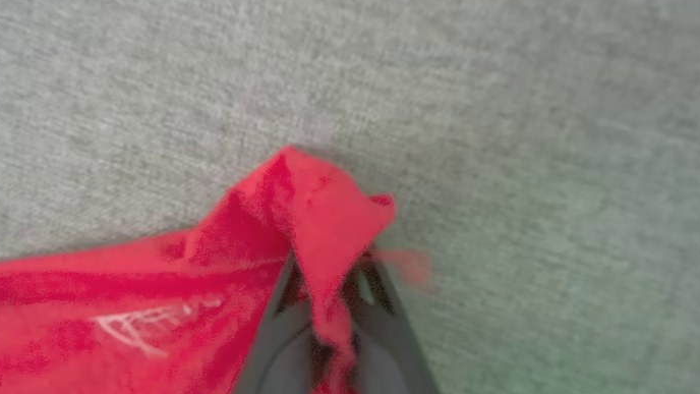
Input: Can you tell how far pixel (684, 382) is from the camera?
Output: Roughly 3.6 inches.
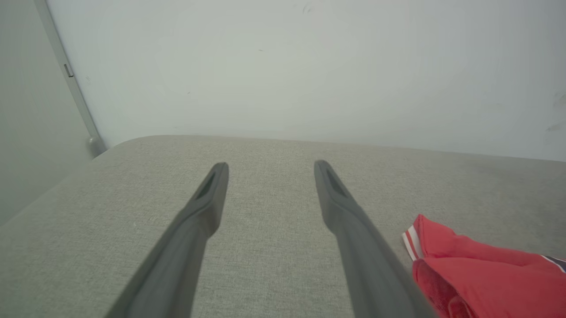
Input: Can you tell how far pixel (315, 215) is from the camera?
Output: Roughly 10.6 inches.
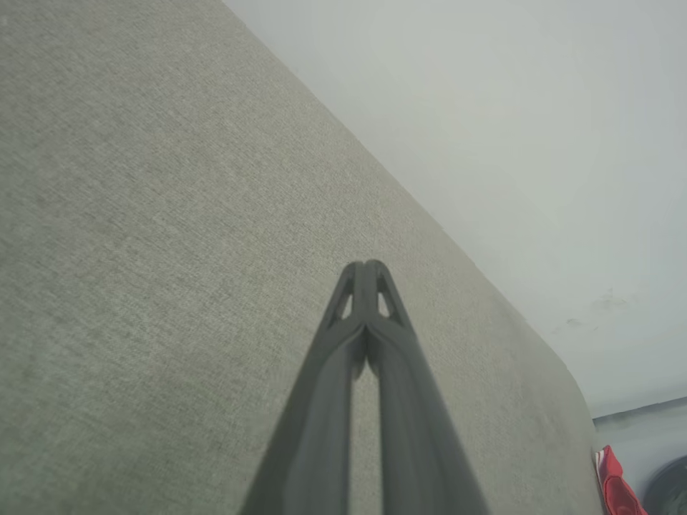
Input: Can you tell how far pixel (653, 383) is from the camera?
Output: Roughly 36.3 inches.
